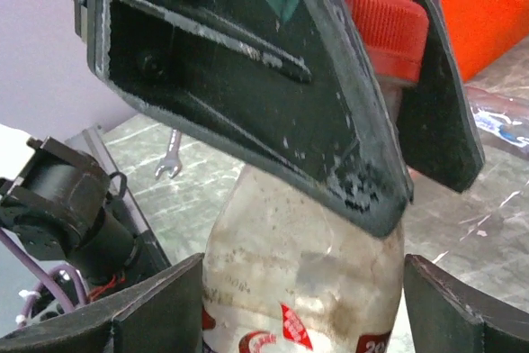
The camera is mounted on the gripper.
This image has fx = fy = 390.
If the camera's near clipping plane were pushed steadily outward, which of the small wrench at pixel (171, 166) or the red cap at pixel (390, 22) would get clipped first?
The red cap.

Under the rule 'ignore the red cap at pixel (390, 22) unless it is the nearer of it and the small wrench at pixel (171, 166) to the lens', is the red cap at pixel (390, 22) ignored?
No.

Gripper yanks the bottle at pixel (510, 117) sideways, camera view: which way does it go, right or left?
Left.

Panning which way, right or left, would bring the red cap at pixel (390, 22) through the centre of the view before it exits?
Right.

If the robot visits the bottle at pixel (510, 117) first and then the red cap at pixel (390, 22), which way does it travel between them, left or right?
Left.

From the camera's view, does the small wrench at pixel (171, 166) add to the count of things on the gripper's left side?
Yes.

